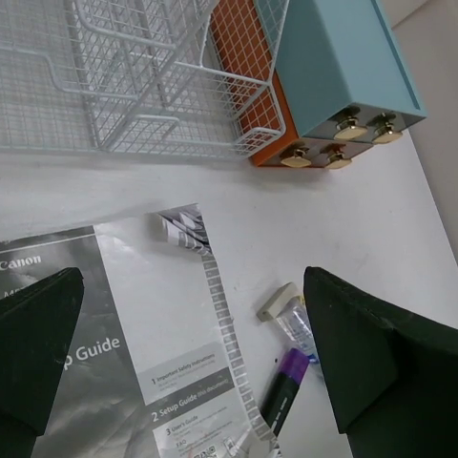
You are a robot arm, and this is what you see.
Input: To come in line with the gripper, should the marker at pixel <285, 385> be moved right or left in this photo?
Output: Left
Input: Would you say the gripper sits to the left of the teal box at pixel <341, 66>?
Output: Yes
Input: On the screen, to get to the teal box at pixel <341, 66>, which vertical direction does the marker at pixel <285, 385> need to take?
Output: Up
